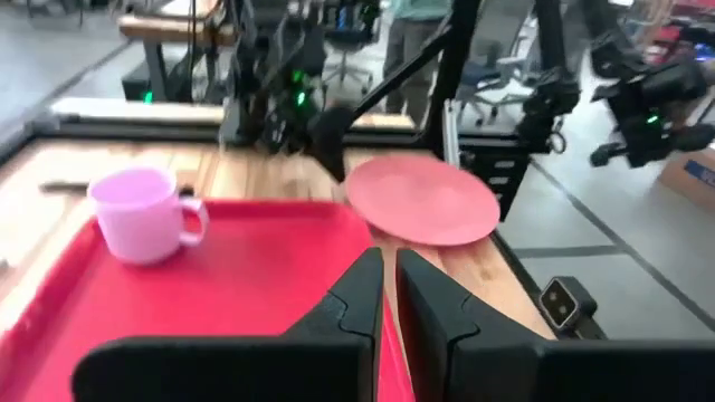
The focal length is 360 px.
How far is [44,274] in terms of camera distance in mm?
399

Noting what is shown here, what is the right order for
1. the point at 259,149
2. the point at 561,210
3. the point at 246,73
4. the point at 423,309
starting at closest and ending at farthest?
1. the point at 423,309
2. the point at 246,73
3. the point at 259,149
4. the point at 561,210

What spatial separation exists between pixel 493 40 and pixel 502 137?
79.56 inches

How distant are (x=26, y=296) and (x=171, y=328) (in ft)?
0.529

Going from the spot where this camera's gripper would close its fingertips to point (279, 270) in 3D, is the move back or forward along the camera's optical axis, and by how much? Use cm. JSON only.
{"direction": "forward", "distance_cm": 33.3}

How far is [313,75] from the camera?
485mm

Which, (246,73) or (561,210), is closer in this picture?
(246,73)

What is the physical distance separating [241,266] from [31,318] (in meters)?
0.198

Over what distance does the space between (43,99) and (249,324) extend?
3.269 meters

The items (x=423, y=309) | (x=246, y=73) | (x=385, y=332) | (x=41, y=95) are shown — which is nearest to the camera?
(x=423, y=309)

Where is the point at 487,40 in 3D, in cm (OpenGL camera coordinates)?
(88.6, 113.1, -249.1)

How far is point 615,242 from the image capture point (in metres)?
1.995

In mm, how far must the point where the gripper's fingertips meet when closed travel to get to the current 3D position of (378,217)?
433

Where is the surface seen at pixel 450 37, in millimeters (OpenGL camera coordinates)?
(158, 290, -626)

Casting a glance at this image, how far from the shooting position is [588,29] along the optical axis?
64.4cm

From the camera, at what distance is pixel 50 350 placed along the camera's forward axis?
0.330 meters

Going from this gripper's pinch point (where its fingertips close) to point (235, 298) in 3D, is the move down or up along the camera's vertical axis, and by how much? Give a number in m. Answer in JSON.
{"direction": "down", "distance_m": 0.086}

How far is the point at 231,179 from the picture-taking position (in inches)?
23.60

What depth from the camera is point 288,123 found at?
529 millimetres

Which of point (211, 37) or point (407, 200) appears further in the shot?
point (211, 37)

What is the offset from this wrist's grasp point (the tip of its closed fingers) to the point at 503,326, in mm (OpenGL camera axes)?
(15, -2, 48)

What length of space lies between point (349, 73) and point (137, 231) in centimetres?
310.3

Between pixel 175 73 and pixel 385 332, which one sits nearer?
pixel 385 332

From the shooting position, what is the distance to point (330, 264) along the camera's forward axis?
0.461 metres

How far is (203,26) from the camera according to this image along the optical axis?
1475 mm

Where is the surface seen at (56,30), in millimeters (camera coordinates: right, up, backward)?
(-3343, 1910, -3947)
